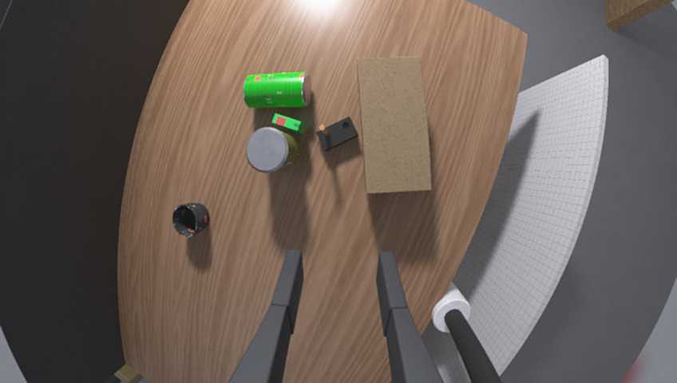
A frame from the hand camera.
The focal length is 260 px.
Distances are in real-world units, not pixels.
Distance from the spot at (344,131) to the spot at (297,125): 8.8 cm
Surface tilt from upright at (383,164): 90°
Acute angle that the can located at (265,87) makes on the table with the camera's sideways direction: 3°
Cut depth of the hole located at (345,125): 0.6 cm
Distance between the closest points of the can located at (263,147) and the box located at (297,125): 1.0 cm
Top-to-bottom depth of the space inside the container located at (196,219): 5.6 cm
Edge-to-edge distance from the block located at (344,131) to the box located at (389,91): 0.6 cm
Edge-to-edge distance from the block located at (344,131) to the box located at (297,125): 2.3 cm
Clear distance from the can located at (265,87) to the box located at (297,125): 2.0 cm
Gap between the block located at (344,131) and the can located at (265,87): 5.3 cm
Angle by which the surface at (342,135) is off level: 0°
